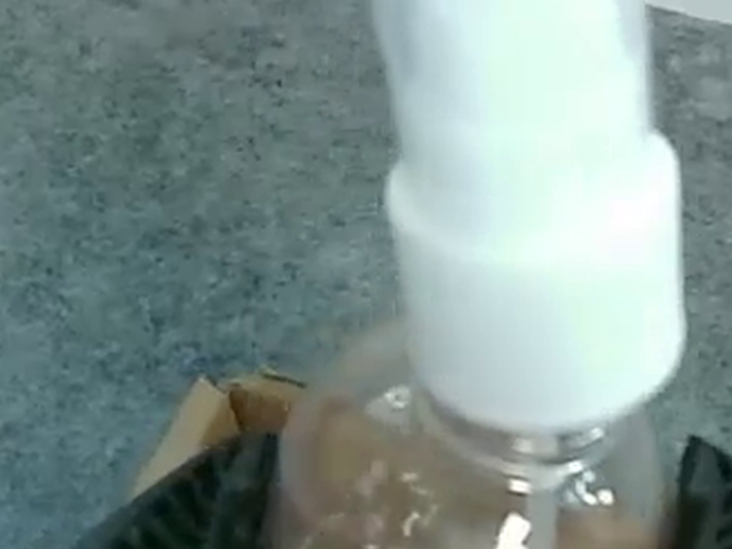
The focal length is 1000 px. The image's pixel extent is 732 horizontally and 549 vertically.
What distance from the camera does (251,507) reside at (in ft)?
0.364

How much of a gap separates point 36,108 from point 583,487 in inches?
7.40

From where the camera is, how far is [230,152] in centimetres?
24.1

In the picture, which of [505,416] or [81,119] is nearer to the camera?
[505,416]

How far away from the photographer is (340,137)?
0.245 metres

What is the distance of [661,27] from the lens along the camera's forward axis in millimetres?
269

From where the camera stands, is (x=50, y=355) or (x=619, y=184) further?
(x=50, y=355)

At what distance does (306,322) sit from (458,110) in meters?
0.135

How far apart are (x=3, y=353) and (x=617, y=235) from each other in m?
0.154

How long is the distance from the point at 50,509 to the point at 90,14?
0.451ft

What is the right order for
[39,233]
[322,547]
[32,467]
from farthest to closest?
[39,233] > [32,467] > [322,547]

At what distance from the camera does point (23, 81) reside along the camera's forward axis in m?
0.253

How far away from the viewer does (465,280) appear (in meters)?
0.090

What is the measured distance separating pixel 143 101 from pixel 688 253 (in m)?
0.136

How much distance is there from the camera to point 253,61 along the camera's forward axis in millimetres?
259

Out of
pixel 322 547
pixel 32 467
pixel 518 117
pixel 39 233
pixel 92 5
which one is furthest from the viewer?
pixel 92 5

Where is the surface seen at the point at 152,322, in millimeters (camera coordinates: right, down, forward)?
(-45, 10, 213)

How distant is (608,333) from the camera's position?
3.66 inches

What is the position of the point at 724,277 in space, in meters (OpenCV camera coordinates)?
(0.080, 0.001, 0.224)

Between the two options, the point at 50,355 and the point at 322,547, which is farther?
the point at 50,355

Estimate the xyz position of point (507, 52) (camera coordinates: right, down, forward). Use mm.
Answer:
(11, -18, 80)

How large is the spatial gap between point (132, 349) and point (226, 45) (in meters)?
0.092

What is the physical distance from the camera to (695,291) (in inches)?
8.73
